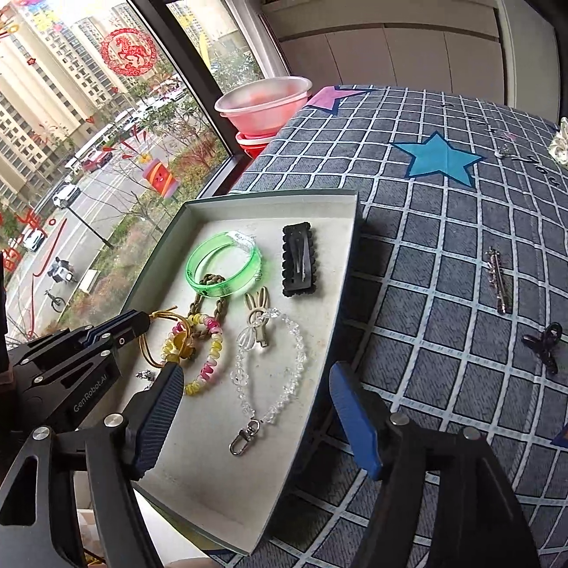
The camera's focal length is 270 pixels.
> Estimate the black hair clip at pixel <297, 243>'s real width, not how big it looks in the image. Answer in centimeters.
2.9 cm.
> Tell me which of the tray and the black hair clip at pixel <297, 243> sits nearer to the lens.
The tray.
